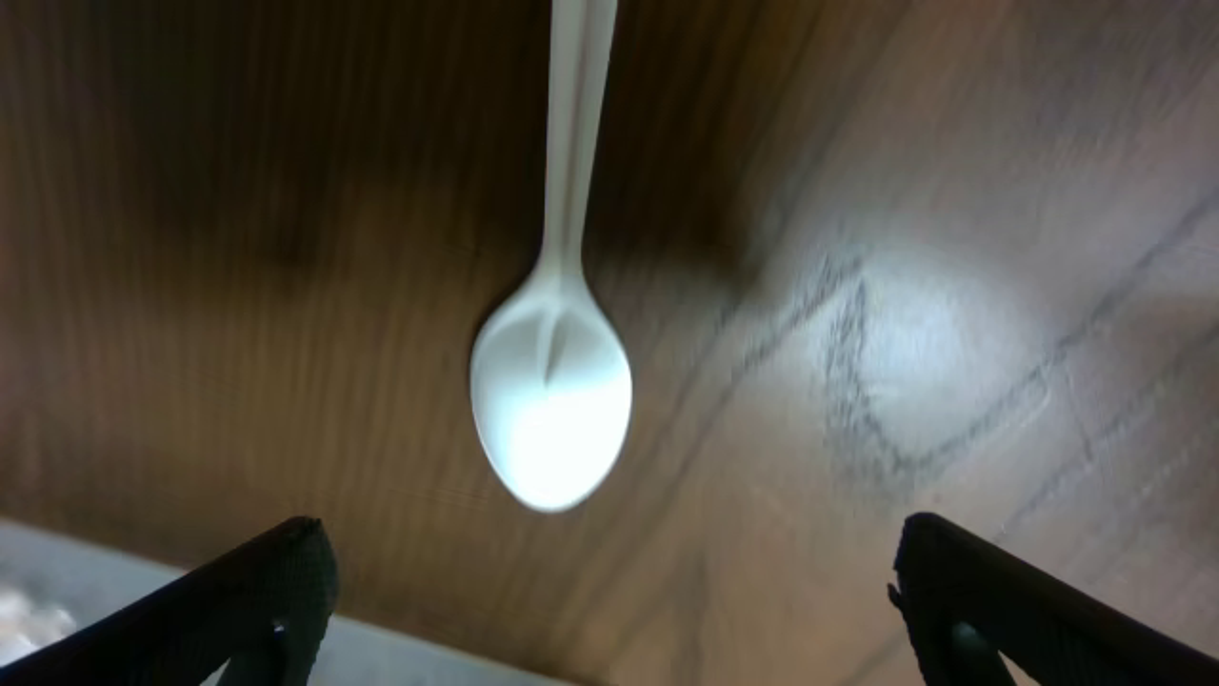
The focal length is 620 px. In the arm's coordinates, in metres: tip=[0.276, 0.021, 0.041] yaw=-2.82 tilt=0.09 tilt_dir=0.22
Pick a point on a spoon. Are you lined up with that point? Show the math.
Spoon: pixel (547, 361)
Where the gripper would land: (626, 392)
Error right in the picture: about -0.019 m
Error up in the picture: about 0.007 m
Picture right, in the arm's axes = (cos(yaw), sin(yaw)) = (cos(-2.82), sin(-2.82)) = (-0.949, -0.316)
Picture up, in the arm's axes = (-sin(yaw), cos(yaw)) = (0.316, -0.949)
Move = error right * picture right + error up * picture up = -0.019 * (-0.949, -0.316) + 0.007 * (0.316, -0.949) = (0.020, -0.001) m
New position = tip + move = (0.276, 0.021) + (0.020, -0.001) = (0.296, 0.020) m
Distance to move = sqrt(0.020^2 + (-0.001)^2) = 0.02002 m
Lined up (within 0.02 m)? 0.02002 >= 0.02, so no
